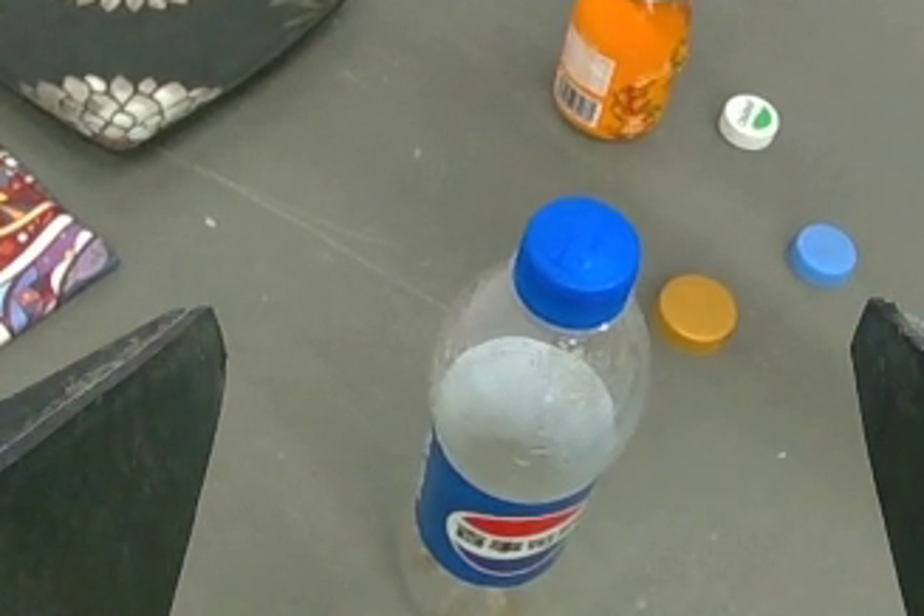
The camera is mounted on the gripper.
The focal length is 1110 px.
Q: If the lens is focused on the shared orange bottle @ (620, 63), should I tell the photographer to turn the focus farther or nearer to sharpen the blue cap @ (577, 261)?
A: nearer
Q: Of the two sideways gaps around the shared orange bottle @ (620, 63), is the gap to the left border the smaller one?
A: no
Q: Viewed upside down, would the blue cap @ (577, 261) look lower in the photo than the shared orange bottle @ (620, 63)?
A: no
Q: If a scanner read this picture from top to bottom, which of the blue cap @ (577, 261) or the shared orange bottle @ (620, 63) would get scanned last?
A: the blue cap
